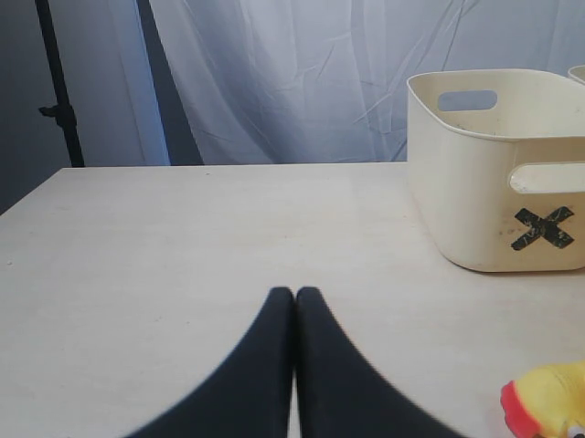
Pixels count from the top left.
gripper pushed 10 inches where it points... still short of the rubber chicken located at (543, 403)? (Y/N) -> N
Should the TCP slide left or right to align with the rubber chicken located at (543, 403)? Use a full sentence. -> The side of the gripper that the rubber chicken located at (543, 403) is on is the right.
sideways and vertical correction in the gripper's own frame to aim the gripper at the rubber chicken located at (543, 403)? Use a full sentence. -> To line the gripper up with the rubber chicken located at (543, 403) in its own frame, it should move 6.0 inches right and 5.7 inches down.
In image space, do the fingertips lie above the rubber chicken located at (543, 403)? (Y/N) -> Y.
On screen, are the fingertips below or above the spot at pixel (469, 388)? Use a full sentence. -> In the frame, the fingertips are above the spot at pixel (469, 388).
